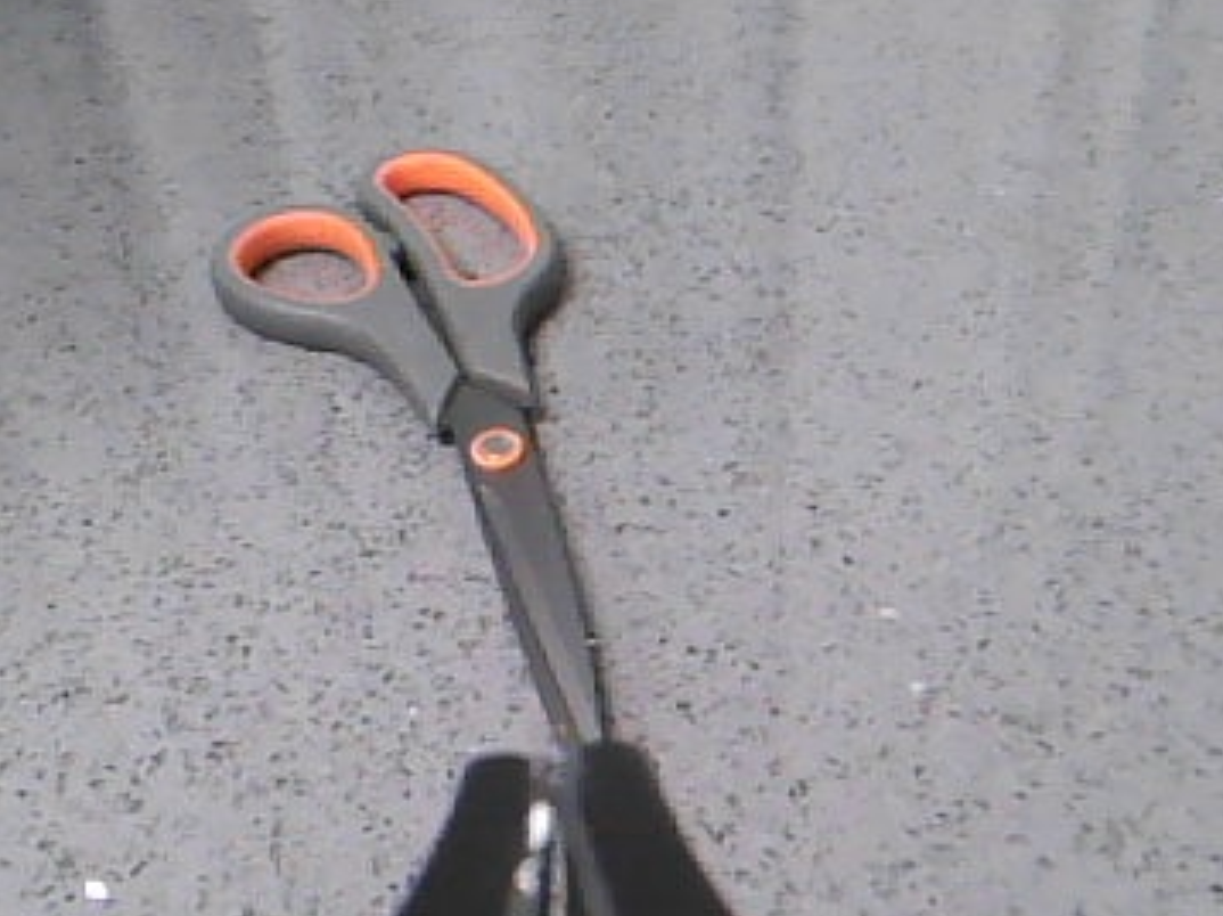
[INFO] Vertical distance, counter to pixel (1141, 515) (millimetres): 0
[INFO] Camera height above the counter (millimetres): 224
